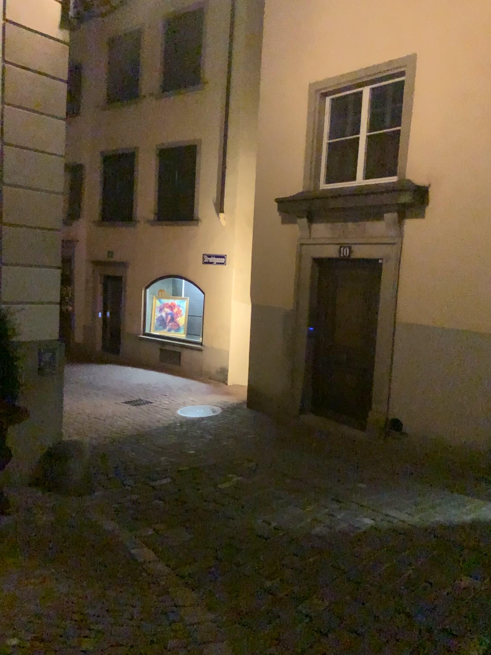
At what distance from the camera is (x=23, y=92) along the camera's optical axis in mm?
4438

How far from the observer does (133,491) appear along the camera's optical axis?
4746 millimetres

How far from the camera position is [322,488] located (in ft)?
16.4

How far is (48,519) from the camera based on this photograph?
396 cm

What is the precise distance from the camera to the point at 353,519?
14.1 feet

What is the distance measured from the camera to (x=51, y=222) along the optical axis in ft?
15.2

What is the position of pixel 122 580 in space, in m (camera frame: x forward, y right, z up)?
(3.19, -0.71, -1.52)

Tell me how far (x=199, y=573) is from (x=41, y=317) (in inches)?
98.8

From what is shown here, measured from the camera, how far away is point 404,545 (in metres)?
3.86

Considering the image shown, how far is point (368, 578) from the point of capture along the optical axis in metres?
3.37

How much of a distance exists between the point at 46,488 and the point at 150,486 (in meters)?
0.89

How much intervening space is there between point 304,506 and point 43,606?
2322 mm

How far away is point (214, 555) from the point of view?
3.63m

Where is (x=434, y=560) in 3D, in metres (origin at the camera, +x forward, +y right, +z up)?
(3.64, 1.27, -1.61)

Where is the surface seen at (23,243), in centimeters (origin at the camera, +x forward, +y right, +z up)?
(448, -182, 64)

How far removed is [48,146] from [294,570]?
12.5 ft
